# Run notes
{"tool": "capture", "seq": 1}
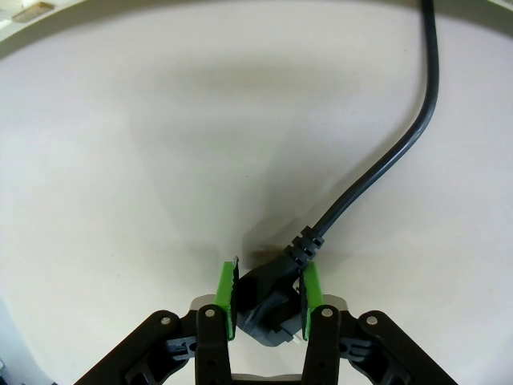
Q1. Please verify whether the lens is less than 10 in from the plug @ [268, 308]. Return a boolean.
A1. true

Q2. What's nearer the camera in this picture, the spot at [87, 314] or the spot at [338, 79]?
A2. the spot at [338, 79]

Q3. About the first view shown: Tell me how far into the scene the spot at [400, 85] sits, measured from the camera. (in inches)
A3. roughly 5.0 in

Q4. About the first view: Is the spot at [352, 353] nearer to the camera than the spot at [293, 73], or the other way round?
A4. the spot at [352, 353]

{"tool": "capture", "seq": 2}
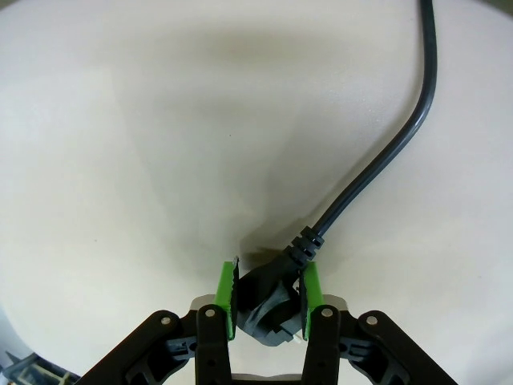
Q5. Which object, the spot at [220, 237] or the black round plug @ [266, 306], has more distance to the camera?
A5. the spot at [220, 237]

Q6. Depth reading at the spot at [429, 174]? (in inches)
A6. roughly 5.3 in

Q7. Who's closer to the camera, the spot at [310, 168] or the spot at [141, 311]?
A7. the spot at [310, 168]

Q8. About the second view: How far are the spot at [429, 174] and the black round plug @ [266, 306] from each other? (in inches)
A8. roughly 4.2 in

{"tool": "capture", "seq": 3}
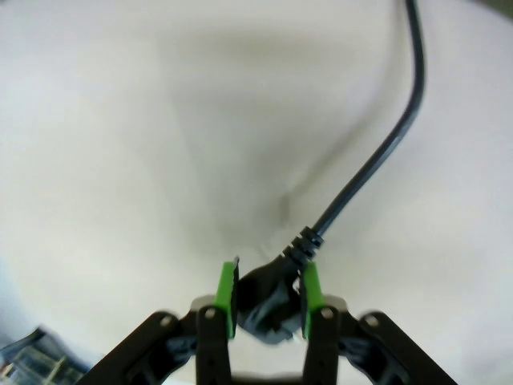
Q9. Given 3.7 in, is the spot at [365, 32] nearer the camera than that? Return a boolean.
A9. false

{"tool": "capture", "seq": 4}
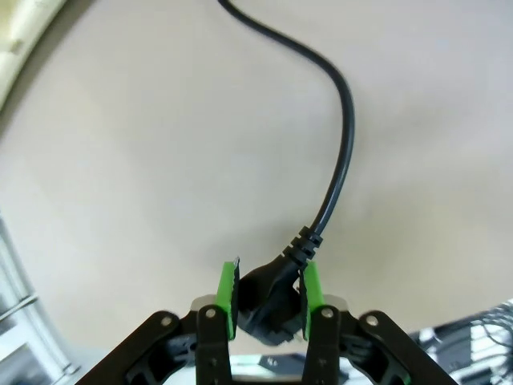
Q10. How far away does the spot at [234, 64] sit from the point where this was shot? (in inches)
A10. roughly 7.5 in

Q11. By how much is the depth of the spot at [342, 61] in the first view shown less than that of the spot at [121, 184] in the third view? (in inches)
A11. 2.5 in

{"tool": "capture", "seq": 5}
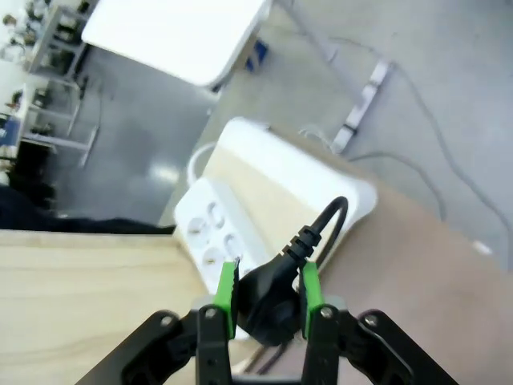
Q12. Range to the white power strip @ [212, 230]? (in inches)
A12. roughly 12.3 in

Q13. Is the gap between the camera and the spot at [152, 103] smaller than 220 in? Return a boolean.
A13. true

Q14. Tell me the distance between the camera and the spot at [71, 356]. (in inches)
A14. roughly 6.2 in

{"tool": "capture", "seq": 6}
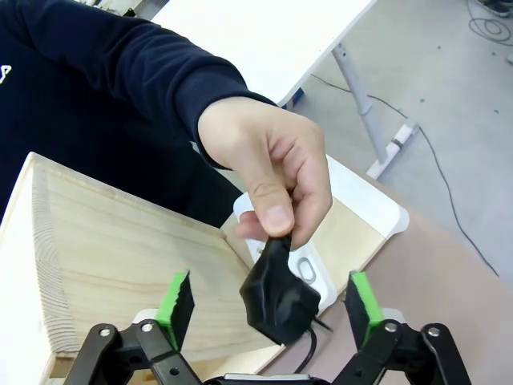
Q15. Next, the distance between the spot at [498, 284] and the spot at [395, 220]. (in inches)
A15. roughly 6.6 in

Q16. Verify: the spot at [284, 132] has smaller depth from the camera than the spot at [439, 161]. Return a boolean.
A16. true

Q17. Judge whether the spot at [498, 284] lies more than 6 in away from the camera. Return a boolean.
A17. true

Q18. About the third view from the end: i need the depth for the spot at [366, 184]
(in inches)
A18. roughly 7.2 in

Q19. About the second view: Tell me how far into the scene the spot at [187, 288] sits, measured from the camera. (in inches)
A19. roughly 7.2 in

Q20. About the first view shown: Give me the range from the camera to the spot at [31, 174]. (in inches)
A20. roughly 6.9 in

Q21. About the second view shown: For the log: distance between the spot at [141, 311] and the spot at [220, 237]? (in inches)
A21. roughly 3.9 in

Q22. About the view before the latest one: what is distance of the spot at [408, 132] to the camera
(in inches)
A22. roughly 43.3 in

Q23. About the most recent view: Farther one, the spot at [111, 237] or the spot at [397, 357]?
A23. the spot at [111, 237]

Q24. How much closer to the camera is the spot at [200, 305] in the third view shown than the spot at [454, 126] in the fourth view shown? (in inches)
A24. 1.4 in

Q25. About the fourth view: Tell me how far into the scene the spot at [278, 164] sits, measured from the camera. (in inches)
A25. roughly 7.9 in

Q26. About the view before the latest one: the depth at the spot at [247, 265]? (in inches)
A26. roughly 11.1 in

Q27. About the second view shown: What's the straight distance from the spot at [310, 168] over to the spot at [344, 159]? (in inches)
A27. roughly 0.7 in

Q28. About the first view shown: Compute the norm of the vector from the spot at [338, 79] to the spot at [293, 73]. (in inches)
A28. roughly 0.9 in

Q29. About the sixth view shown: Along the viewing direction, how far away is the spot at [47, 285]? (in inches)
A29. roughly 5.0 in

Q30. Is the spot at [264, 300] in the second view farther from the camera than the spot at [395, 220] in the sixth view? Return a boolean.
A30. false

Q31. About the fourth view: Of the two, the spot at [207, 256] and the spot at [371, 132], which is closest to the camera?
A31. the spot at [371, 132]

